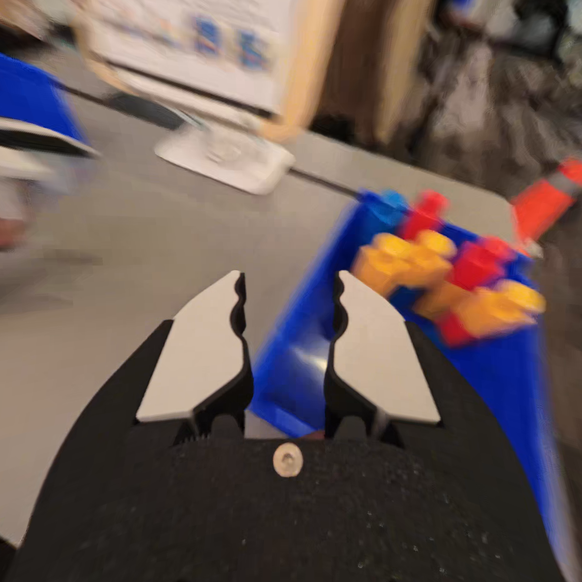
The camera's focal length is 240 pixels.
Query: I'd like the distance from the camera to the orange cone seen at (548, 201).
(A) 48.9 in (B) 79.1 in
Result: (A)
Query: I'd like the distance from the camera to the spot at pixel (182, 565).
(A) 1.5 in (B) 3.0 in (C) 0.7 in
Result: (A)
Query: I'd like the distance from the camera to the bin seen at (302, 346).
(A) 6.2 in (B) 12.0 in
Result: (B)
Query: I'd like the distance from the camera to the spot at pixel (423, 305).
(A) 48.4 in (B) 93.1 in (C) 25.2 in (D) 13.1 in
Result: (D)
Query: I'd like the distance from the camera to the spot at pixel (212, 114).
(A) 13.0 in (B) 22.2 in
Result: (A)
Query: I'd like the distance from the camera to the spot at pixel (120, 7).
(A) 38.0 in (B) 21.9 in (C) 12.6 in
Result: (C)
